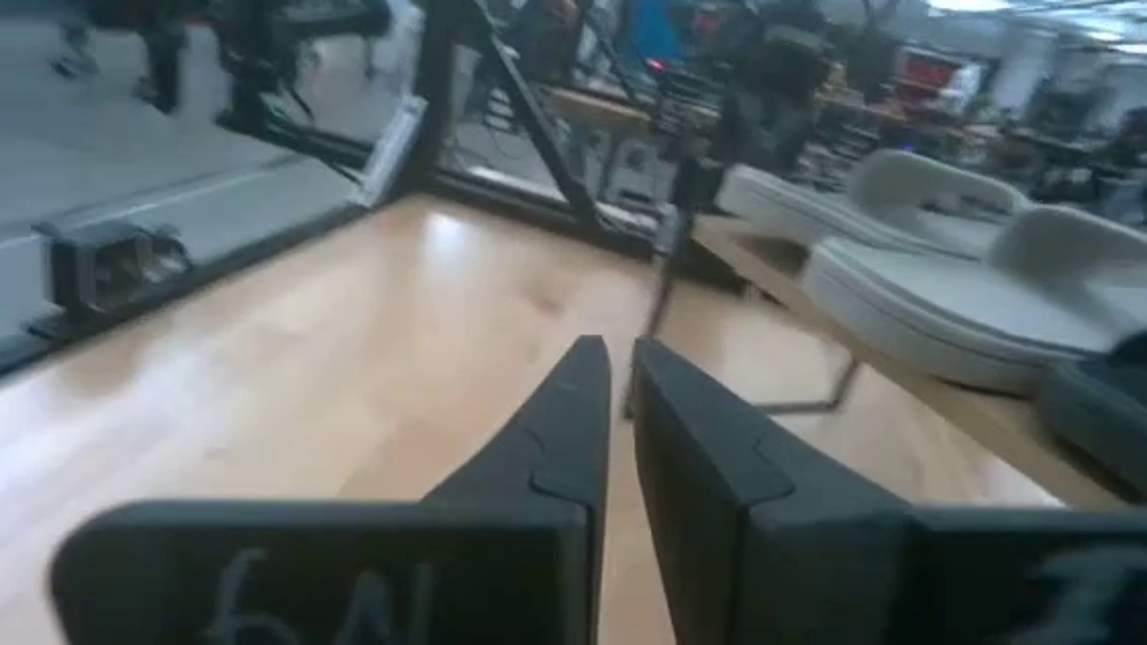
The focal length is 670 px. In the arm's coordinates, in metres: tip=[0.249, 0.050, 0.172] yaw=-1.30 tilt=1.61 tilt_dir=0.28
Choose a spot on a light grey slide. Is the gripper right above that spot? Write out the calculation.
Light grey slide: at (1076, 280)
Spot straight below the gripper: below the picture
Gap right in the picture ~ 0.241 m
Gap up in the picture ~ 0.194 m
Picture right, in the arm's axes = (cos(yaw), sin(yaw)) = (cos(-1.30), sin(-1.30)) = (0.267, -0.964)
Picture up, in the arm's axes = (-sin(yaw), cos(yaw)) = (0.964, 0.267)
Move = gap right * picture right + gap up * picture up = 0.241 * (0.267, -0.964) + 0.194 * (0.964, 0.267) = (0.251, -0.181) m
Goal = tip + move = (0.249, 0.050) + (0.251, -0.181) = (0.500, -0.131) m
Distance to move = sqrt(0.251**2 + (-0.181)**2) = 0.309 m
Lined up (within 0.02 m)? 0.309 >= 0.02, so no
